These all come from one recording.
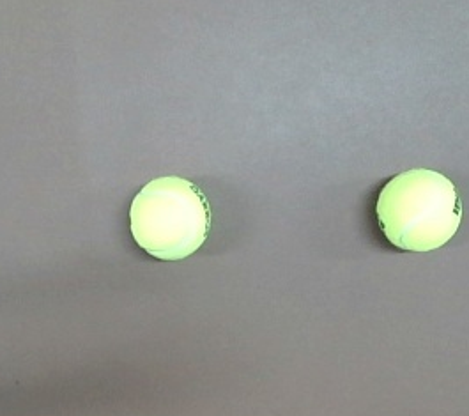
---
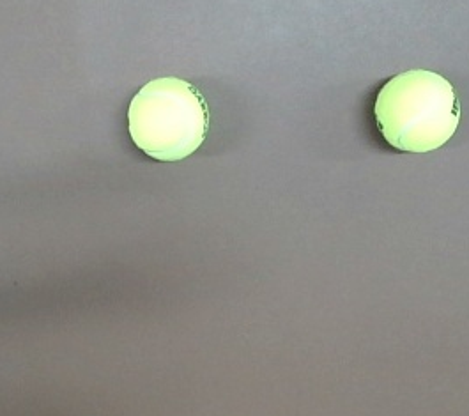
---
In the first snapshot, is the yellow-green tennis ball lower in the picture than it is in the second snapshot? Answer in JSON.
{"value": "yes"}
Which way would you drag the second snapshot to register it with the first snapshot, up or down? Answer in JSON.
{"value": "down"}
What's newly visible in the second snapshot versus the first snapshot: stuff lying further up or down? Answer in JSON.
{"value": "down"}
